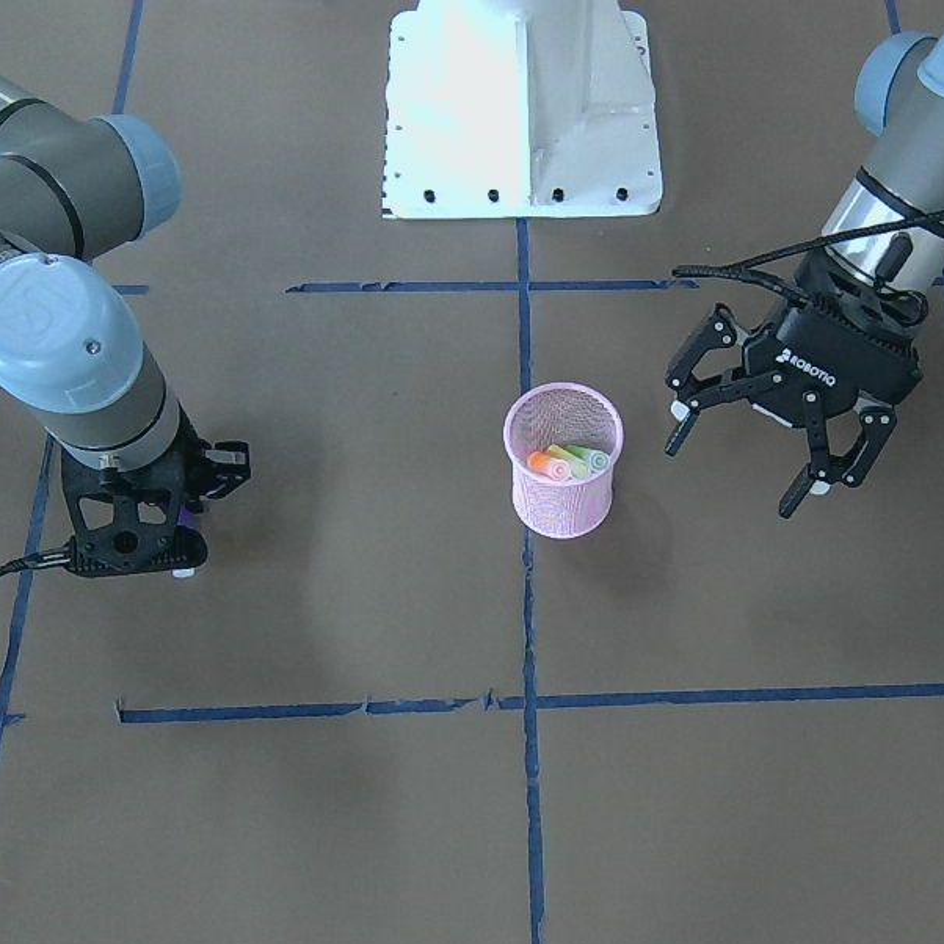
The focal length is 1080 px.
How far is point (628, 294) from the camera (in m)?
1.00
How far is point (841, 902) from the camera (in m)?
0.78
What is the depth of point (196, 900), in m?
0.76
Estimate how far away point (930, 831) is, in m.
0.81
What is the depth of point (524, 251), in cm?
101.2
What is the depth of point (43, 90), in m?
1.07
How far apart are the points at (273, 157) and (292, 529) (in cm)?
40.5
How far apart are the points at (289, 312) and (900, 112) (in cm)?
57.3
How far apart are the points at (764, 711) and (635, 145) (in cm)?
57.4
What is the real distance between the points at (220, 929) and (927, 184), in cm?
66.4
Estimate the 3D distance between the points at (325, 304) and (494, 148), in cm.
23.2
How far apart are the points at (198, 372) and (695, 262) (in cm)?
46.1
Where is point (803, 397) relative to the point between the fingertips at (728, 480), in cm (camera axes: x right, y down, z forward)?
4.3, -5.0, -5.3
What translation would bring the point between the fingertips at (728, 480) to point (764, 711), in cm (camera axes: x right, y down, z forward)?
3.7, 17.2, 8.3
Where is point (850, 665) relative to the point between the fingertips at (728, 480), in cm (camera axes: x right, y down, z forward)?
10.7, 13.8, 9.5
